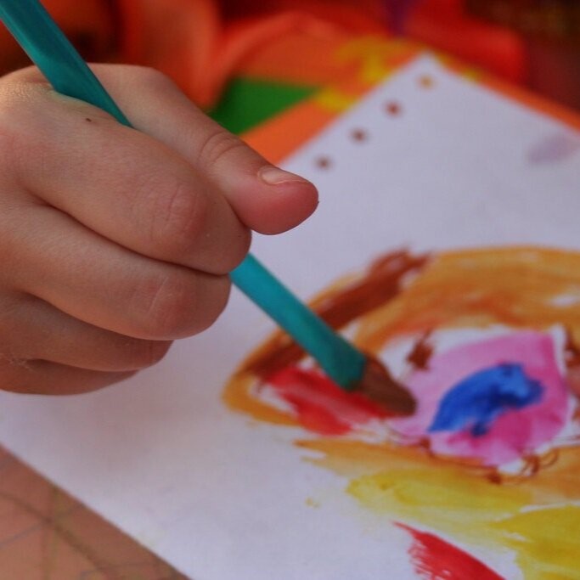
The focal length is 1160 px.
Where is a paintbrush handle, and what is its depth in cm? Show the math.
Pixel: (300, 322)
Opposite edges: (239, 266), (359, 380)
Size in pixels = √((359 − 239)² + (380 − 266)²) = 166 px
Real size ≈ 3.6 cm
Distance from the camera = focal length × real size ÷ size in pixels = 1160 × 3.6 ÷ 166 = 25.2 cm
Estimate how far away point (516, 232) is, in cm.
29.9
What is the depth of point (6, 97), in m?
0.214
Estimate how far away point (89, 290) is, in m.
0.209
